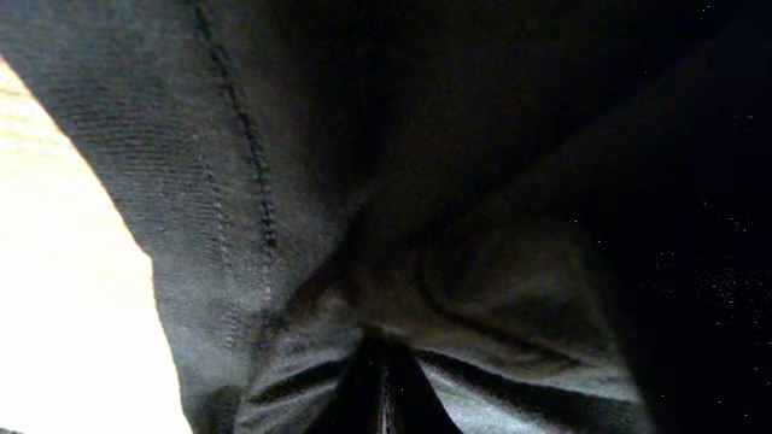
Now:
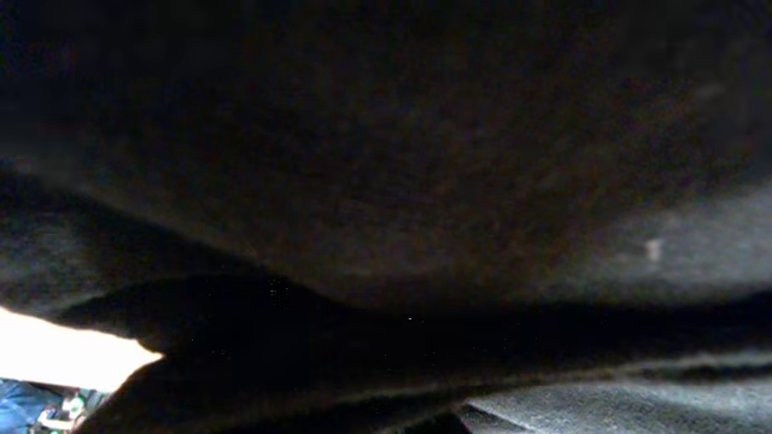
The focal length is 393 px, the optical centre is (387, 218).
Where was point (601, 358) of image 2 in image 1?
on the gripper
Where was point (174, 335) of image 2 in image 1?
moved
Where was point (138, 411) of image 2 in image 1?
on the gripper
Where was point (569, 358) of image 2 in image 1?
on the gripper
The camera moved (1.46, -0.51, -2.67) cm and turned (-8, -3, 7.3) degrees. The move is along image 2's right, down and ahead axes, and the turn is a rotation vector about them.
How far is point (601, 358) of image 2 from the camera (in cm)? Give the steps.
Match in image 1: it moves with the camera, so can't triangulate
Depth by eye ≈ 6.1 cm
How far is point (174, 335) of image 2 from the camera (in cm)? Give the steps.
Match in image 1: it moved, so can't triangulate
Depth by eye ≈ 7.0 cm
